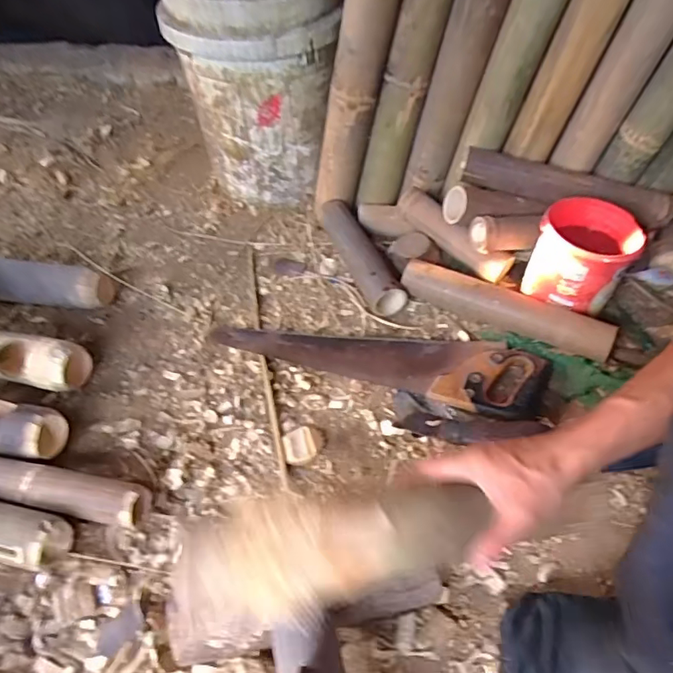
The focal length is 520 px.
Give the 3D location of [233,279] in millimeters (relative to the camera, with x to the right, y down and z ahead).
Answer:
(-174, -96, 920)

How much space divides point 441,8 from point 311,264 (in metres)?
0.43

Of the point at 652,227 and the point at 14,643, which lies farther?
the point at 652,227

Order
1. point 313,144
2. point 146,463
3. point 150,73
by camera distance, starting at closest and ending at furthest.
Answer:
1. point 146,463
2. point 313,144
3. point 150,73

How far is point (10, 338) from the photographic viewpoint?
0.76 meters

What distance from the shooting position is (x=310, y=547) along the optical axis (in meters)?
0.38

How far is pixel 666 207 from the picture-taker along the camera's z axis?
825 millimetres

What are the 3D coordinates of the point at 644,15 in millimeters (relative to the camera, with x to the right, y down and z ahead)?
(423, -440, 697)

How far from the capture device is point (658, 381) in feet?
1.28

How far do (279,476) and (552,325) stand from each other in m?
0.45

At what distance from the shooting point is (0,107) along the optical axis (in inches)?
53.72

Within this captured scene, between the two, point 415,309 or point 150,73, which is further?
point 150,73

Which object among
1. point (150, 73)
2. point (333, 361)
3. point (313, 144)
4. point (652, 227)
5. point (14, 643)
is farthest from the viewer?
point (150, 73)

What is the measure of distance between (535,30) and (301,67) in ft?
1.18

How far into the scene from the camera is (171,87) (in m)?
1.39

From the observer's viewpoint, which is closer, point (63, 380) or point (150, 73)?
point (63, 380)

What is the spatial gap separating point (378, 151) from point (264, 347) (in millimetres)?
395

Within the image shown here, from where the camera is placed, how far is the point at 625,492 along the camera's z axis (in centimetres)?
61.2

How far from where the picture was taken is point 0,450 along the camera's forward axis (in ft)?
2.19

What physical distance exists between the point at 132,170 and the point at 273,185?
0.34 meters

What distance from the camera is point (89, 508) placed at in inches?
23.66

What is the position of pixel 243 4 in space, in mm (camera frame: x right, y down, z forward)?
(-129, -468, 773)

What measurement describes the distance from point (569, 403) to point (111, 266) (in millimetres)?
802
